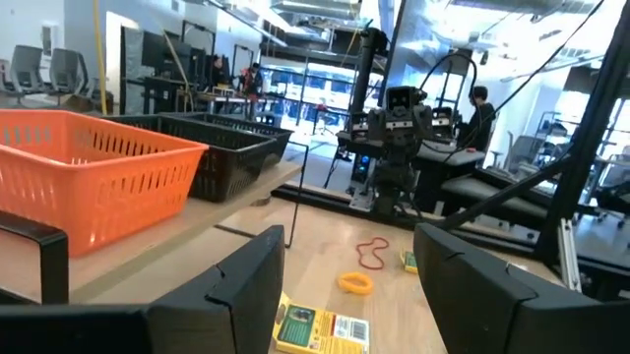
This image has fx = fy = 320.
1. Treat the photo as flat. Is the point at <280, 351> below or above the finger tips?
Below.
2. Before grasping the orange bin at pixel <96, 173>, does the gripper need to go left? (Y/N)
Y.
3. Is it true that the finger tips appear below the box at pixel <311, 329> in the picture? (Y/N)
N.
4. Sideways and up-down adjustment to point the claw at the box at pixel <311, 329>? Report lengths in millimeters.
17 mm to the left, then 219 mm down.
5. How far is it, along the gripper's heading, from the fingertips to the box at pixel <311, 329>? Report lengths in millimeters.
176 mm.
